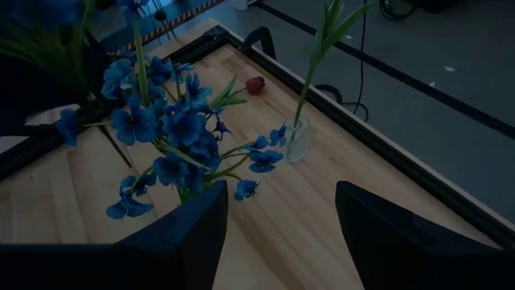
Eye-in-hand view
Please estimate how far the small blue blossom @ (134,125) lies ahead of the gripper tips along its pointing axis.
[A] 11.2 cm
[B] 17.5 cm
A
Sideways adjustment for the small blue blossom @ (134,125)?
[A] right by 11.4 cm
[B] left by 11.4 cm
B
